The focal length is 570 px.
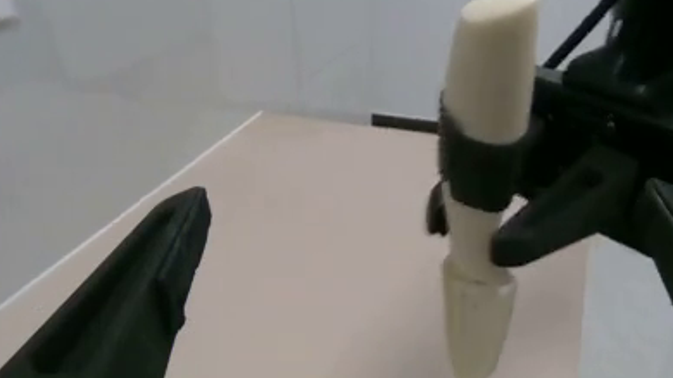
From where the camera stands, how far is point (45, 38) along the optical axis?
58.5 cm

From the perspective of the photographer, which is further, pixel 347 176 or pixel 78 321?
pixel 347 176

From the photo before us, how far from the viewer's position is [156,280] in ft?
0.325

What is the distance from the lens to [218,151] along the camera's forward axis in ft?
2.885

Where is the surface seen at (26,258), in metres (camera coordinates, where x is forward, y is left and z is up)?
(0.594, 0.315, -0.072)

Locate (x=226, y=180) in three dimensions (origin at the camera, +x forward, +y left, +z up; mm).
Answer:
(798, 150, 10)

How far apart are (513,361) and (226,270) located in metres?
0.311

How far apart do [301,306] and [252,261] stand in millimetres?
99

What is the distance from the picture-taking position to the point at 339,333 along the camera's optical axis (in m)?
0.509

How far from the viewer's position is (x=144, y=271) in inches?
3.86

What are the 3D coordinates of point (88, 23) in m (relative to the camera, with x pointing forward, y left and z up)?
(0.631, 0.259, 0.173)

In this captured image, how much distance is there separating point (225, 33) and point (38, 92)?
0.336m

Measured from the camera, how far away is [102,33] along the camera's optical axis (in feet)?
2.132

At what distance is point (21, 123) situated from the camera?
568 millimetres

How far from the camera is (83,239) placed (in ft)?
2.169

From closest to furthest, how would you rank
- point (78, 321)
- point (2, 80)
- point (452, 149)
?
point (78, 321), point (452, 149), point (2, 80)

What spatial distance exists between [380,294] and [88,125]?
0.370m

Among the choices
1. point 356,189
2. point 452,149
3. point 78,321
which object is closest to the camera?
point 78,321

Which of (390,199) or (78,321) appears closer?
(78,321)

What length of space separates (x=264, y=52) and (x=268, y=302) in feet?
1.792

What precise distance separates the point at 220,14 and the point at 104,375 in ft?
2.714

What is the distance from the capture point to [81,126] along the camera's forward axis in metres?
0.638

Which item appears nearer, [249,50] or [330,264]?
[330,264]
